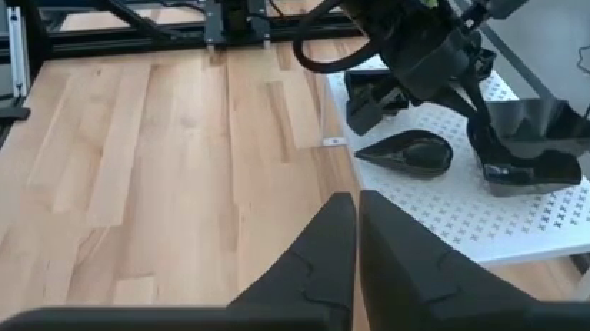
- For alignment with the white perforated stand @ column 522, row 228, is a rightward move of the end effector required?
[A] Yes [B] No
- A
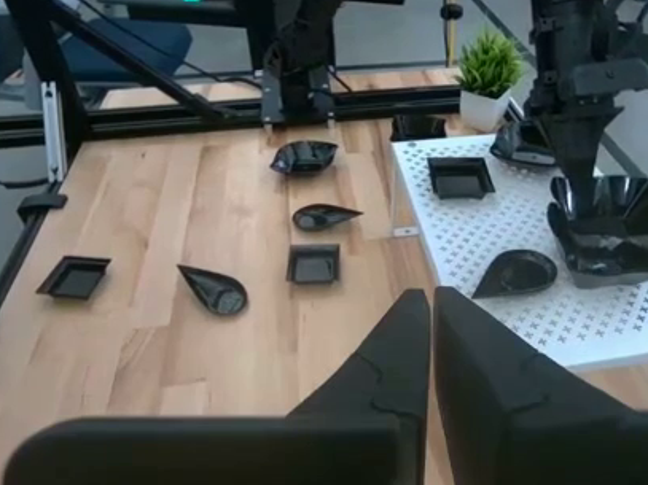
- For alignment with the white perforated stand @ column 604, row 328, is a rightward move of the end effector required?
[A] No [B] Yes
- B
